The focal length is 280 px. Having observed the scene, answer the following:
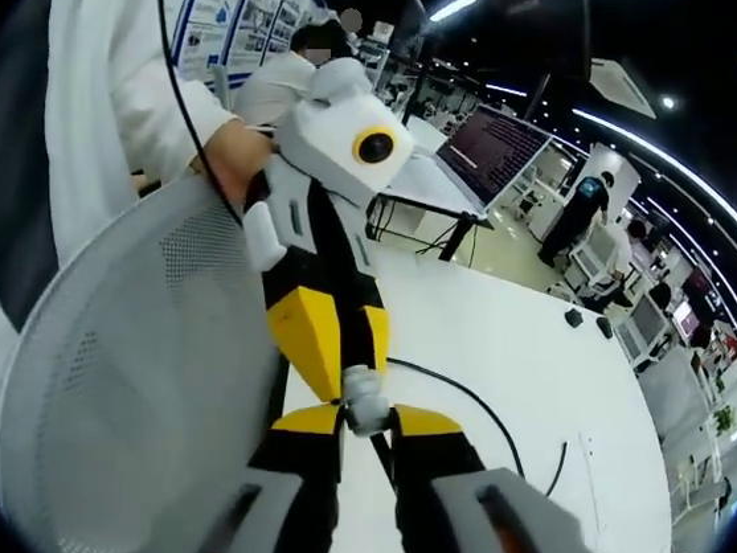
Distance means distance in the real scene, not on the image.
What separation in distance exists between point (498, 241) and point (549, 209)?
1408mm

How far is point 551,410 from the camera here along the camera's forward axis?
0.417 meters

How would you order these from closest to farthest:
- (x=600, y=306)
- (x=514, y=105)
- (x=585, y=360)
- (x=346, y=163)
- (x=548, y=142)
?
(x=346, y=163) → (x=548, y=142) → (x=585, y=360) → (x=600, y=306) → (x=514, y=105)

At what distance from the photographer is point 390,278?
54.6cm

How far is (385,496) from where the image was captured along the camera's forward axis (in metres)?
0.247

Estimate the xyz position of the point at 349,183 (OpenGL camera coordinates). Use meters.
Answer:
(-0.012, 0.062, -0.176)

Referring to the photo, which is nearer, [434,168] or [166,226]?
[166,226]

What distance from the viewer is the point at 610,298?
2.073 m

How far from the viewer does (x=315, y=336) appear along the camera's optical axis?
111mm

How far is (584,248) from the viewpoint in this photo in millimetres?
2270

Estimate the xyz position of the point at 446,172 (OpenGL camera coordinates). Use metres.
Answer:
(0.211, 0.284, -0.702)

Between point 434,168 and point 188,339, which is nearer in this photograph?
point 188,339

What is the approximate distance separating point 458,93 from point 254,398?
5936 millimetres

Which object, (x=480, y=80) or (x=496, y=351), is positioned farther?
(x=480, y=80)

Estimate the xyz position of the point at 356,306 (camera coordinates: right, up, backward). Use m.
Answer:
(-0.006, -0.016, -0.148)

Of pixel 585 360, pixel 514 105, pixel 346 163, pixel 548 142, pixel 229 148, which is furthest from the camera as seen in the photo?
pixel 514 105

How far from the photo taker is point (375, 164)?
0.546ft

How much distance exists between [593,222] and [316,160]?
3167 mm

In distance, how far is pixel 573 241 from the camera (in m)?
2.804

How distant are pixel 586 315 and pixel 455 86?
5.409 meters

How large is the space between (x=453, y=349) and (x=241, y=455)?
0.372 meters

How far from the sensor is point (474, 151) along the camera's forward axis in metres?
0.635

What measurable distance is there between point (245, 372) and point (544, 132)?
68.1 cm
